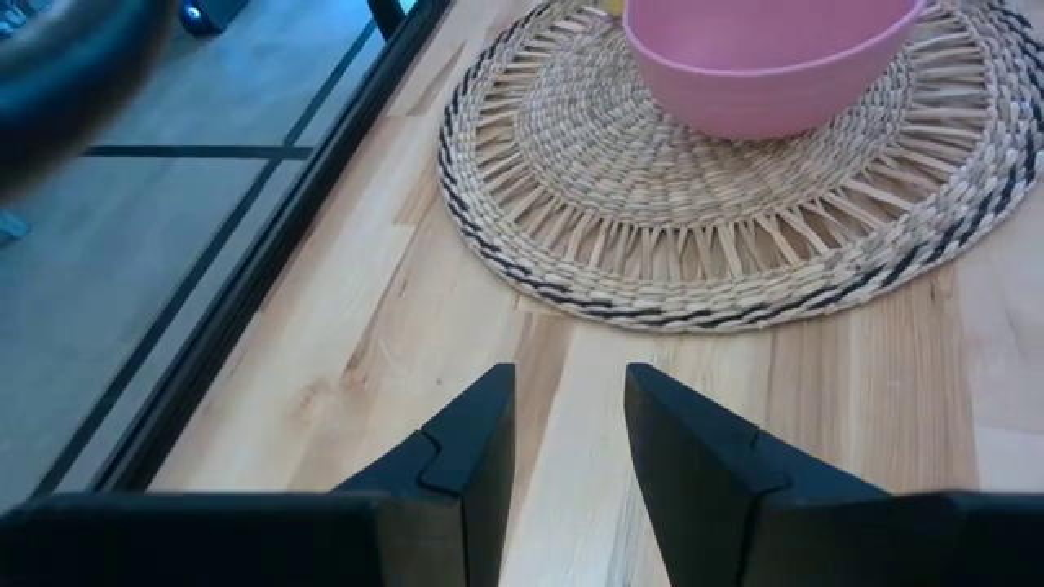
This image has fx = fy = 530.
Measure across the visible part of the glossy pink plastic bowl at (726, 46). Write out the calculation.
Real size ≈ 12.0 cm
Opposite edges: (640, 69), (886, 69)
Apparent size = 886 − 640 = 246 px
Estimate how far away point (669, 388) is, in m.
0.092
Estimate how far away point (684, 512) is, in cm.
7.7
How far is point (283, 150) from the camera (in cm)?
210.9
